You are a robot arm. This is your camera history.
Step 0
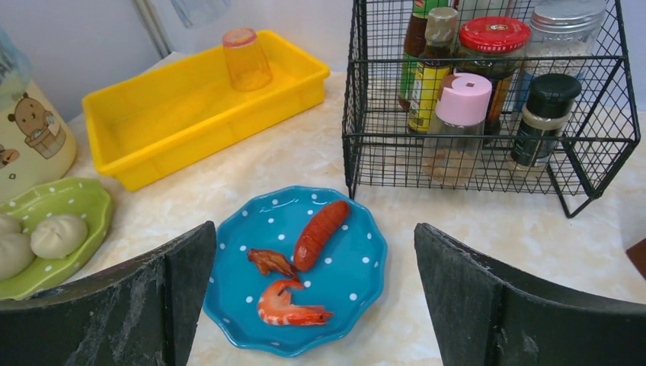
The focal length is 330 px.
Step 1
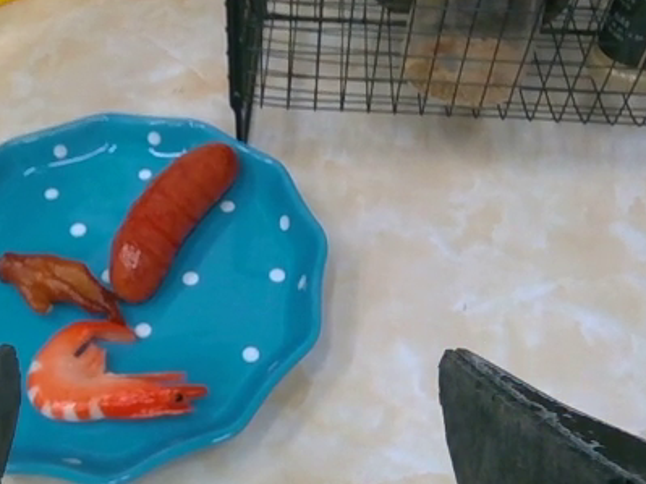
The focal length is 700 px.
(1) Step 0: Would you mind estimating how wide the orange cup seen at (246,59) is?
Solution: approximately 7.1cm
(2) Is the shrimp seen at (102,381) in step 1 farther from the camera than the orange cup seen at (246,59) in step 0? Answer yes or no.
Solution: no
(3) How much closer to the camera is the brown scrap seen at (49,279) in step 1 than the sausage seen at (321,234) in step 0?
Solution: 4.7cm
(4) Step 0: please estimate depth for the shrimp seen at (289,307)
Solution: approximately 31.1cm
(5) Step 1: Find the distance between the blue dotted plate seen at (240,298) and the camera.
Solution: approximately 31.7cm
